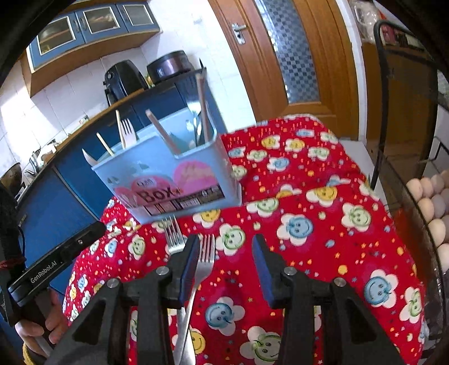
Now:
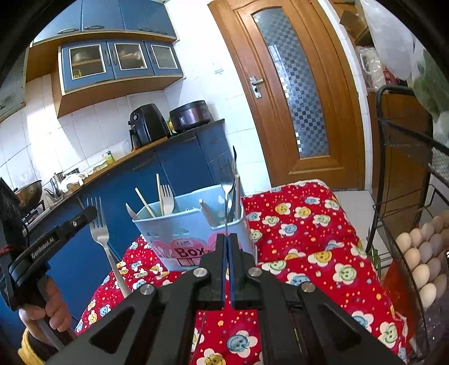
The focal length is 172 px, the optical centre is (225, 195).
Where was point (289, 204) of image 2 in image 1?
[278, 137]
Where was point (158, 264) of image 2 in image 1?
[131, 219]
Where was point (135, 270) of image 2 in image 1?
[110, 230]
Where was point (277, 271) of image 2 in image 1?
[267, 213]
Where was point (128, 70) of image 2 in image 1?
[99, 33]
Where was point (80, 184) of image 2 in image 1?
[54, 152]
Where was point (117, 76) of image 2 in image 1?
[87, 40]
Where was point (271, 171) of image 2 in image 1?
[258, 118]
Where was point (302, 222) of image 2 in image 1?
[294, 156]
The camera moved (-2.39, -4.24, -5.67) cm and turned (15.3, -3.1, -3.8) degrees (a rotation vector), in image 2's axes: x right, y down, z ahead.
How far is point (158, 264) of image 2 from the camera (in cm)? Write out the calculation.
In image 1: (131, 219)
Lens distortion: too large to triangulate
Depth by eye ≈ 35.9 cm
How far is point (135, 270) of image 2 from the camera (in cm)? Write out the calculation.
In image 1: (110, 230)
Lens distortion: too large to triangulate
Depth by eye ≈ 35.9 cm
